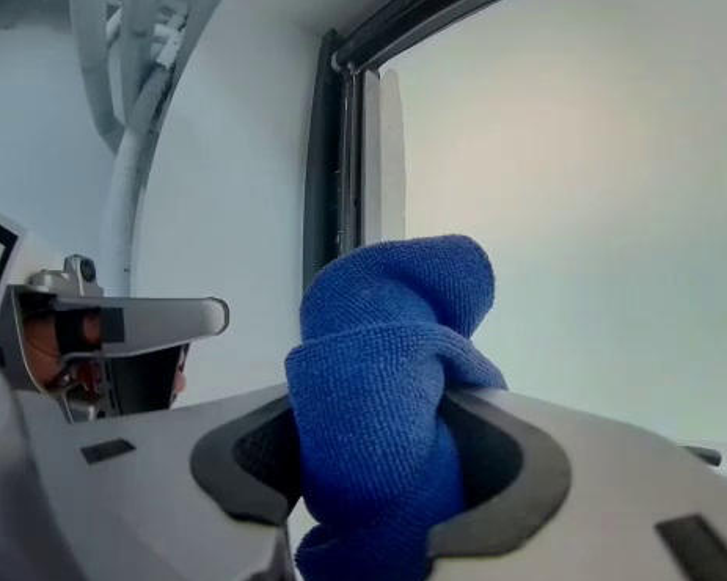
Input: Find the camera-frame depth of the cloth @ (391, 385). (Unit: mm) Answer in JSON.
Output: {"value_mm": 66}
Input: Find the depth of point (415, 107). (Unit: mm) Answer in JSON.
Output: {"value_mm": 356}
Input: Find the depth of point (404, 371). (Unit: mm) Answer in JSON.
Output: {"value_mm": 68}
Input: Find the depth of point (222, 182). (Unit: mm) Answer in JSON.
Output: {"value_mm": 313}
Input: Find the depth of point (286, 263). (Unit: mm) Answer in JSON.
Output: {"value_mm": 398}
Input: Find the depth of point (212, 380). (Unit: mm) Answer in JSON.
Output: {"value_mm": 321}
